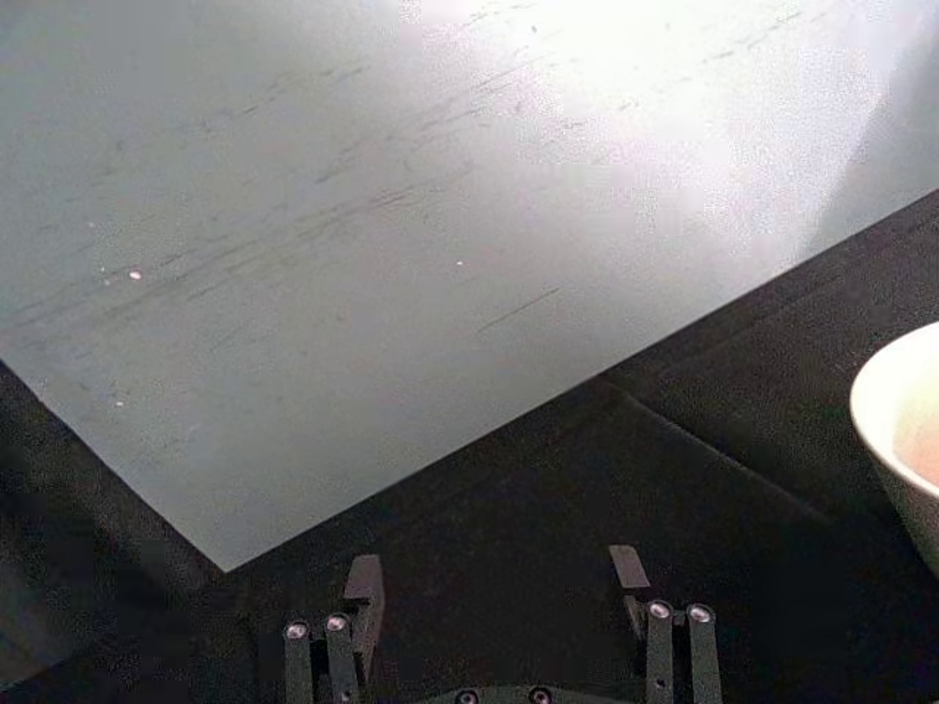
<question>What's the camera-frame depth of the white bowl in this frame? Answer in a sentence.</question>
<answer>I'd say 23.9 cm.</answer>
